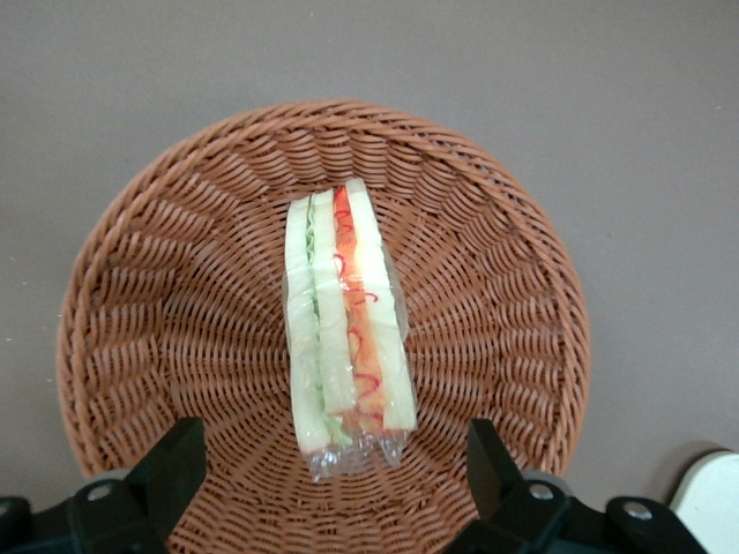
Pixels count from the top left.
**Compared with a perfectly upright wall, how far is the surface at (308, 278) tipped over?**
41 deg.

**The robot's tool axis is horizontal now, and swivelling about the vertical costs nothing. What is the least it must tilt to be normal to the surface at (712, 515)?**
90 deg.

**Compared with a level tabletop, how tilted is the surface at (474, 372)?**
5 deg.

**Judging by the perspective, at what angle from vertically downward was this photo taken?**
5 deg.

